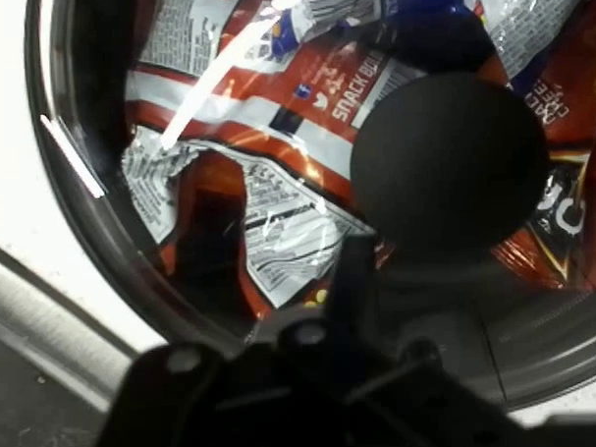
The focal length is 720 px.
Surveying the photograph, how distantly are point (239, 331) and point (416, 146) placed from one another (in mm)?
145

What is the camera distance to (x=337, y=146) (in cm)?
26.9

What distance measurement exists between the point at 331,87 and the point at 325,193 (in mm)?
40

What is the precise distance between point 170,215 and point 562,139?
160mm

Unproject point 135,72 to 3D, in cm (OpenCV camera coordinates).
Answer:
(-6.3, -6.0, 30.0)

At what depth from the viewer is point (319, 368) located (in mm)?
110

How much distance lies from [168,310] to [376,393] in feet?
0.763

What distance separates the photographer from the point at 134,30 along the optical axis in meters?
0.296

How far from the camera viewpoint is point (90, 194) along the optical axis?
30.1cm

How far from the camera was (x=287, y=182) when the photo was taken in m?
0.285

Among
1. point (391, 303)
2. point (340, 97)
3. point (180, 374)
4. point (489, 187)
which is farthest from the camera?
point (391, 303)

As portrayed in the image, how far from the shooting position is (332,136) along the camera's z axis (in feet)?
0.884

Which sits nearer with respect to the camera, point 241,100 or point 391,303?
point 241,100

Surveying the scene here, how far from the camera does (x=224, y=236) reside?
1.052 feet

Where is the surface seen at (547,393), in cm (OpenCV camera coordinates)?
(11.4, 7.9, 32.0)

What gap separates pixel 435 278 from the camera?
34.1 cm

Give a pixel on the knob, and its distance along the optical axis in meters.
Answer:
(448, 163), 0.210 meters

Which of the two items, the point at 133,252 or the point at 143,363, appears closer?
the point at 143,363
